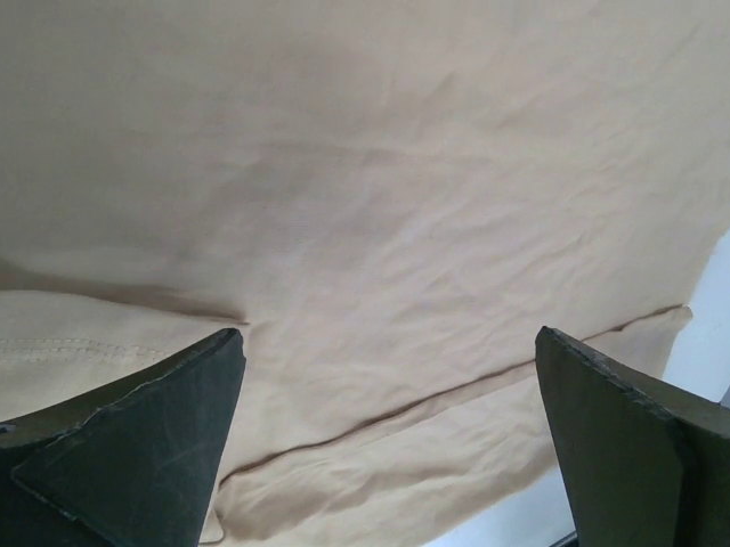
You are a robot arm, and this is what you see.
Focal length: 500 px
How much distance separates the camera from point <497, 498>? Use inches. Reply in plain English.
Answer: The distance from the camera to point <497, 498> is 14.5 inches.
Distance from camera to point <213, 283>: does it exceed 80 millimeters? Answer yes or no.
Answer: yes
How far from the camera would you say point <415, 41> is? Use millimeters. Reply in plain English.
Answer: The estimated depth of point <415, 41> from the camera is 171 millimeters.
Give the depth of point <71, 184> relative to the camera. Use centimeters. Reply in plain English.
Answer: The camera is separated from point <71, 184> by 13.9 centimeters.
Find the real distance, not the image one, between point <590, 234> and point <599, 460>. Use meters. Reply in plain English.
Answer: The estimated distance from point <599, 460> to point <590, 234> is 0.203 meters.
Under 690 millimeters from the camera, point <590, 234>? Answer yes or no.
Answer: yes
